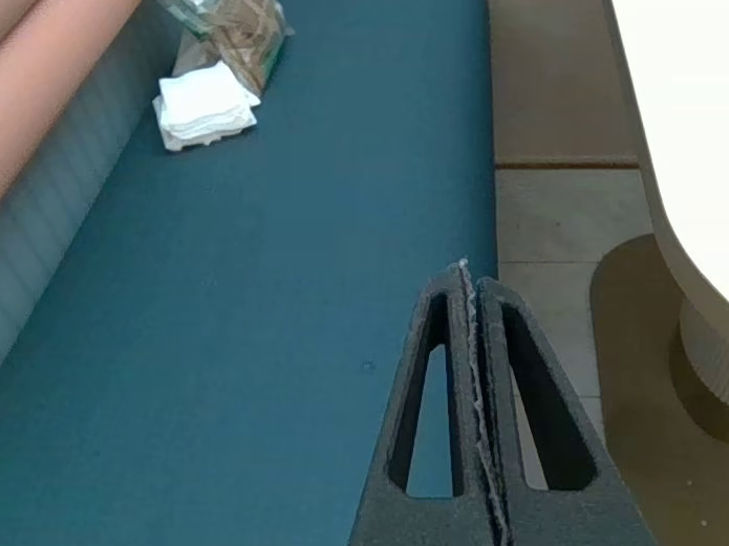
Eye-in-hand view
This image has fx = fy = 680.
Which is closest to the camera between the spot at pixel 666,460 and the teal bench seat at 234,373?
teal bench seat at 234,373
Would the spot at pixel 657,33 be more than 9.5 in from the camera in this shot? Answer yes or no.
Yes
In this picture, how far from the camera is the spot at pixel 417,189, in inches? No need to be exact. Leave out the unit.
35
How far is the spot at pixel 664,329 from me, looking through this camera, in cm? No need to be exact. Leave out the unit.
124
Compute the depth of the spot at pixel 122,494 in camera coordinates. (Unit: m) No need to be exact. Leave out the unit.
0.63
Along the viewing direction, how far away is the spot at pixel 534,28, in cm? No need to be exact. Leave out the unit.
145
